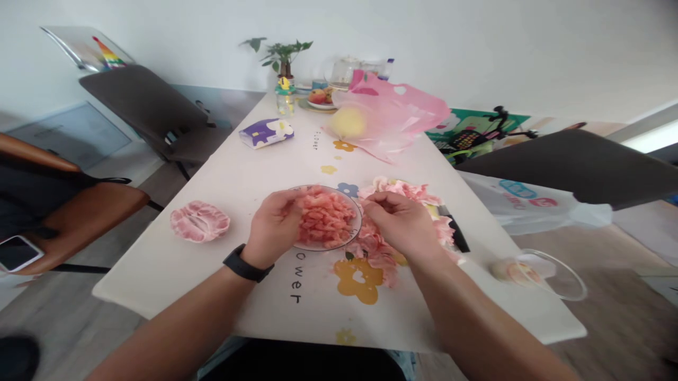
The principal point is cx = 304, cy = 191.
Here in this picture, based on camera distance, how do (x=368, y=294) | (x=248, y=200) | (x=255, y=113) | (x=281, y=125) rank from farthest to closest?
(x=255, y=113) > (x=281, y=125) > (x=248, y=200) > (x=368, y=294)

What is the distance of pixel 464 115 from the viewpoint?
1.110 meters

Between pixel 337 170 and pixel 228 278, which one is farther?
pixel 337 170

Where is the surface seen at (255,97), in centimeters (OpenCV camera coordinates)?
(-33.8, -85.1, 112.8)

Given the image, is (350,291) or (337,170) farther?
(337,170)

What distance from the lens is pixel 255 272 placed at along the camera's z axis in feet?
0.716

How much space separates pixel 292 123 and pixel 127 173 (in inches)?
58.33

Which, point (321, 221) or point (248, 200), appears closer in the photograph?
point (321, 221)

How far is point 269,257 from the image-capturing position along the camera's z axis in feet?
0.719

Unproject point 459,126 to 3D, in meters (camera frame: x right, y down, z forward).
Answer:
(1.150, -0.635, 1.222)

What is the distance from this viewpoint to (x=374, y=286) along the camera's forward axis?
0.957 ft

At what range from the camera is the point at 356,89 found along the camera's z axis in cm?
59.3

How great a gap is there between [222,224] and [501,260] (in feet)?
1.760

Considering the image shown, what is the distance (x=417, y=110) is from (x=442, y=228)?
0.403 m

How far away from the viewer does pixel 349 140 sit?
56.9 centimetres

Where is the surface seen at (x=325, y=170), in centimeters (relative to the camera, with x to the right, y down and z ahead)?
(6.5, -8.3, 50.9)

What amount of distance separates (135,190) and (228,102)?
991mm

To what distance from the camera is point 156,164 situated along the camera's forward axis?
147.7cm

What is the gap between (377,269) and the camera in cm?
31.1

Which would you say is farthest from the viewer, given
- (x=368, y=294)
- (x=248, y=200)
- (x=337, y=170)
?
(x=337, y=170)

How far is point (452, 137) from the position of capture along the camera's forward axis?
1333 mm

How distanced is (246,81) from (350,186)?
1.193 m

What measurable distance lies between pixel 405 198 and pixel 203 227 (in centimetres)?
35.3
